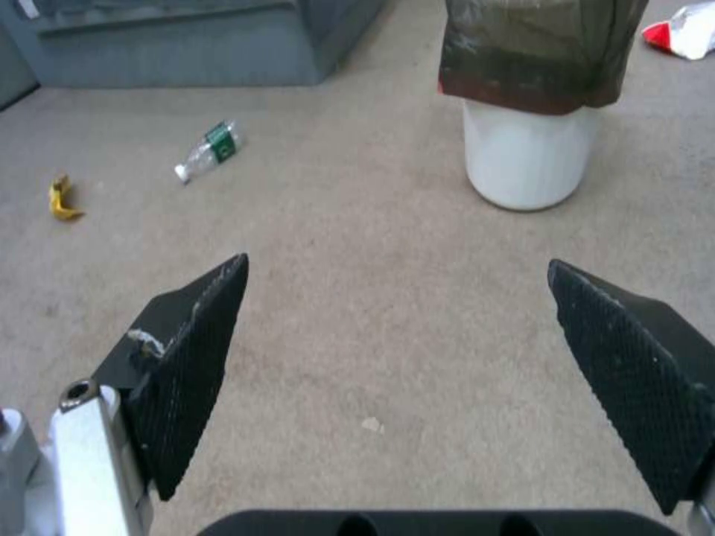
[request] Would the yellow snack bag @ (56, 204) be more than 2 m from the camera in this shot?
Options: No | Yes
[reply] No
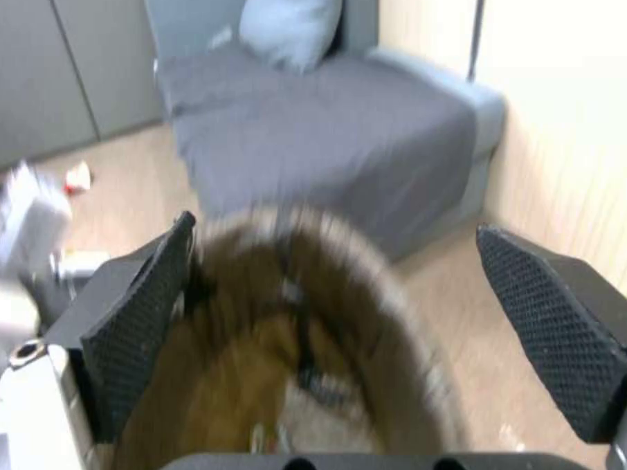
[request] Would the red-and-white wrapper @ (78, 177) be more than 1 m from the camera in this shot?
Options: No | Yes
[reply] Yes
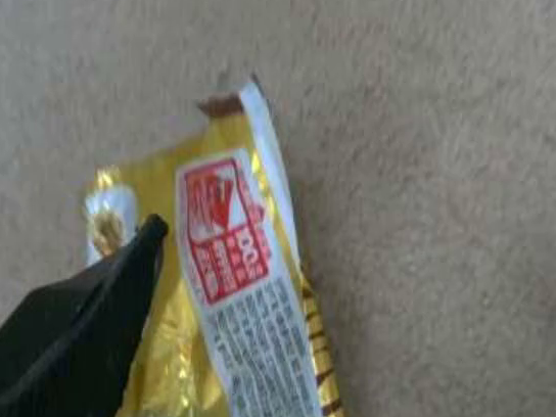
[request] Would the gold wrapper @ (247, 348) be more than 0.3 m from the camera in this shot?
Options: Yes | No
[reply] No
